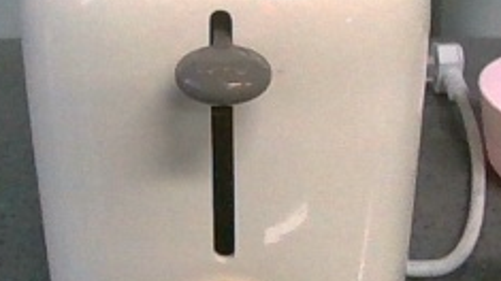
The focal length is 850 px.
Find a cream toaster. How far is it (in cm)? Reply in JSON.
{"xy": [227, 62], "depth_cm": 20.9}
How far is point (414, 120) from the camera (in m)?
0.262
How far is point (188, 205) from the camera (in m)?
0.250
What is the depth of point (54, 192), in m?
0.263
